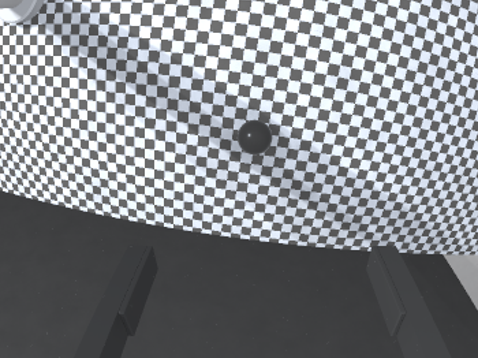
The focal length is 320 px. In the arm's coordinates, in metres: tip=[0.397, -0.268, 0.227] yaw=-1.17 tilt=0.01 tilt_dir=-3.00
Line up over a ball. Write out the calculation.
Ball: pixel (254, 137)
Going straight down, the gripper lands at: (263, 96)
Offset right in the image ≈ -0.009 m
Offset up in the image ≈ -0.037 m
Image right, in the arm's axes = (cos(yaw), sin(yaw)) = (cos(-1.17), sin(-1.17)) = (0.390, -0.921)
Image up, in the arm's axes = (-sin(yaw), cos(yaw)) = (0.921, 0.390)
Move = offset right * image right + offset up * image up = -0.009 * (0.390, -0.921) + (-0.037) * (0.921, 0.390) = (-0.038, -0.006) m
Target = tip + move = (0.397, -0.268) + (-0.038, -0.006) = (0.359, -0.274) m
Length of the move = sqrt((-0.038)^2 + (-0.006)^2) = 0.038 m
Lined up before the move (within 0.02 m)? 0.038 >= 0.02, so no
